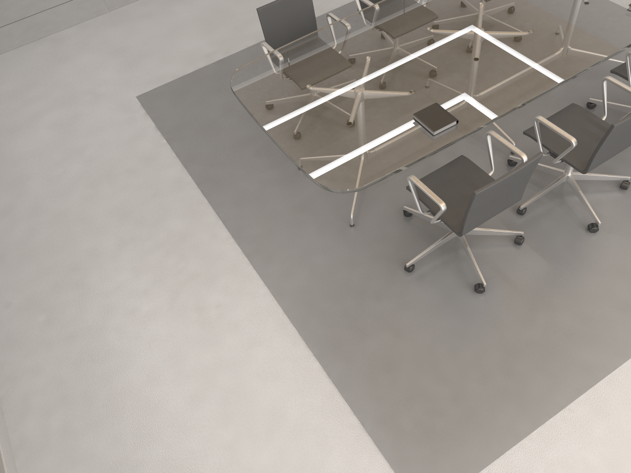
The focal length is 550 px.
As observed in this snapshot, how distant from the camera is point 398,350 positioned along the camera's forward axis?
2.91 meters

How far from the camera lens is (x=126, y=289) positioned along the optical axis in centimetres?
337

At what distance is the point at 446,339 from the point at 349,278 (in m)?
0.66

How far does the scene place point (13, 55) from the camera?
5.23 m

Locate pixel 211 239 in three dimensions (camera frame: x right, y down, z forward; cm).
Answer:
(-67, 2, 354)

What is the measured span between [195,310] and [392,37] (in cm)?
208

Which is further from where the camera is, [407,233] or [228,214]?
[228,214]

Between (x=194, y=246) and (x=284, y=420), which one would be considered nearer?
(x=284, y=420)

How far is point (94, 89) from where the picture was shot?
15.5ft

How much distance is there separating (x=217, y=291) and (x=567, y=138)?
2.13 meters

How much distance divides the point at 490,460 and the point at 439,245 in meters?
1.20

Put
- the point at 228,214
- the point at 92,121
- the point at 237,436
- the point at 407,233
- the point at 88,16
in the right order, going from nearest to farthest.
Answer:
the point at 237,436
the point at 407,233
the point at 228,214
the point at 92,121
the point at 88,16

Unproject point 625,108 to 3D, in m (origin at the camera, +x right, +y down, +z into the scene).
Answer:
(2.11, -0.87, 3.71)

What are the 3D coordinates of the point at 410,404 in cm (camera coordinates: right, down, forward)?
(48, 84, 273)

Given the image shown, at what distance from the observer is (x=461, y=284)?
3118mm

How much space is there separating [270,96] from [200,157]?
3.37 ft

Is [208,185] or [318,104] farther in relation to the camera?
[208,185]

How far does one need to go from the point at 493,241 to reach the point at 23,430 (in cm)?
282

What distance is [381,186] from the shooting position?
12.0 ft

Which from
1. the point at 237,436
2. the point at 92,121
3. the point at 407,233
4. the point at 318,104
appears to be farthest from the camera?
the point at 92,121

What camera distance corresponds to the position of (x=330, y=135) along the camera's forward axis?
2.95 meters

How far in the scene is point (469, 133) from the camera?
2851 millimetres

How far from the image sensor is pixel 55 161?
4191 mm
